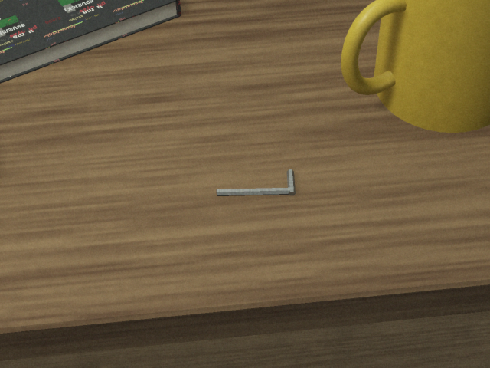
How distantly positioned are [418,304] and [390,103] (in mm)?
137

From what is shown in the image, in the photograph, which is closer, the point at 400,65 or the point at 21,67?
the point at 400,65

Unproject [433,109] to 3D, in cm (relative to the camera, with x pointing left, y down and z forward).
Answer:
(-11.3, -4.5, 53.5)

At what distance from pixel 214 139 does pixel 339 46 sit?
11.9 cm

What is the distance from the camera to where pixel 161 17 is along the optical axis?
2.038 feet

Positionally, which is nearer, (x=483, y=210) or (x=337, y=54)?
(x=483, y=210)

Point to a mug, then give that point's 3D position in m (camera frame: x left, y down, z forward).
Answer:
(426, 61), at (-0.104, -0.070, 0.513)

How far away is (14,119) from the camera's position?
0.561m

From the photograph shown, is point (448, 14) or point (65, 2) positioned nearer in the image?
point (448, 14)

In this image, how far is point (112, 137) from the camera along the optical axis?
549 millimetres

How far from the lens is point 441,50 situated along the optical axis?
50.3 cm

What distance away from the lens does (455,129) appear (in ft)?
1.788

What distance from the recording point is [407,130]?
549 mm

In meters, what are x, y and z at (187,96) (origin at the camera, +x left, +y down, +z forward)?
(0.037, -0.056, 0.572)

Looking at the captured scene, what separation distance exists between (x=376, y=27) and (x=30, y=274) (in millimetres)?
291

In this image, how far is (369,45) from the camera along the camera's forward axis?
1.978ft

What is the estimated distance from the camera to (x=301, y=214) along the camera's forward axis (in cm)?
50.6

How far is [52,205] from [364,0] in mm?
271
